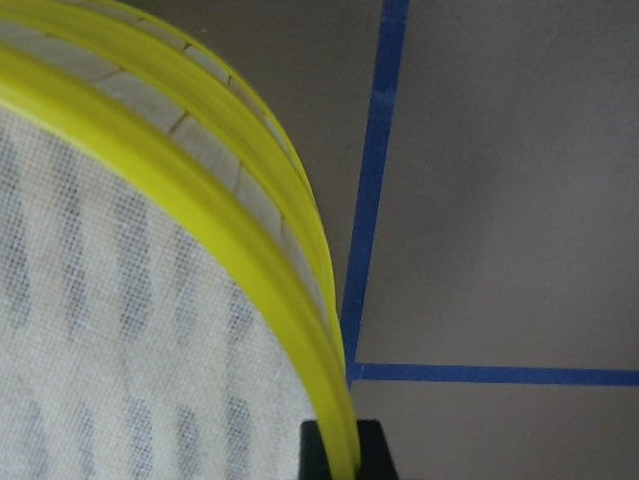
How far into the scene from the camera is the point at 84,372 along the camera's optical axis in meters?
0.16

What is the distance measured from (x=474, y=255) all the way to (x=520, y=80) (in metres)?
0.08

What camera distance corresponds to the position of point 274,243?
122 mm

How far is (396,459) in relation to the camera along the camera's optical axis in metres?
0.32

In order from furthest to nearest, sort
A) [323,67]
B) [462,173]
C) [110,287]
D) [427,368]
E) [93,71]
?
1. [427,368]
2. [462,173]
3. [323,67]
4. [110,287]
5. [93,71]

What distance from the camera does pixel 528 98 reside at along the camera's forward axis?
24.2cm

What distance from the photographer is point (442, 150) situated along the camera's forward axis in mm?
248

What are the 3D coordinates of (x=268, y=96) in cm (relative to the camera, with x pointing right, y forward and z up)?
(-2.0, 23.2, 5.7)

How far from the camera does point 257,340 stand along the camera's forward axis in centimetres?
15.3

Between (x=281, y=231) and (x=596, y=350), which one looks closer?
(x=281, y=231)

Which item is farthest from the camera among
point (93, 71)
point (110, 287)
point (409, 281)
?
point (409, 281)

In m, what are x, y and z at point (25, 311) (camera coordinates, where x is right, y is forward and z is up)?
(-0.079, 0.154, -0.019)

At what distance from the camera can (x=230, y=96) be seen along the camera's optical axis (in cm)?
19.7

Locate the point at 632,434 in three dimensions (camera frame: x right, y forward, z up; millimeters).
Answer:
(173, 326, -107)

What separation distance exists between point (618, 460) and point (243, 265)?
311 millimetres

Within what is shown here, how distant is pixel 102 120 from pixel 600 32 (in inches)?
8.07

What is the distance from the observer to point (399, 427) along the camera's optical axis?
310 mm

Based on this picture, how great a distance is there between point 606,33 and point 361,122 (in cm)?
10.2

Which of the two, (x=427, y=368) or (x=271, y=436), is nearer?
(x=271, y=436)

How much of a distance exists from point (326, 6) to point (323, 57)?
18 mm

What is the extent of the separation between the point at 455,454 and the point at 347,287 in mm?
124

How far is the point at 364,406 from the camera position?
0.30 meters

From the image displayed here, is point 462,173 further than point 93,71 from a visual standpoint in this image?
Yes
